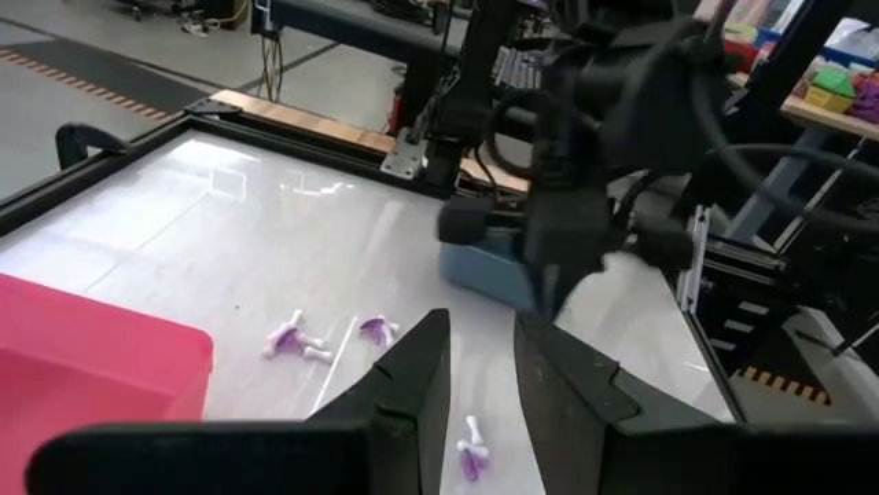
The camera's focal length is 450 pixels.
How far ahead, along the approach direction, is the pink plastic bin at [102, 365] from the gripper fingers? 168 mm.
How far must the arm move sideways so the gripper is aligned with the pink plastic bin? Left by 252 mm.
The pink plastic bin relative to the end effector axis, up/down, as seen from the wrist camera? Down by 126 mm.
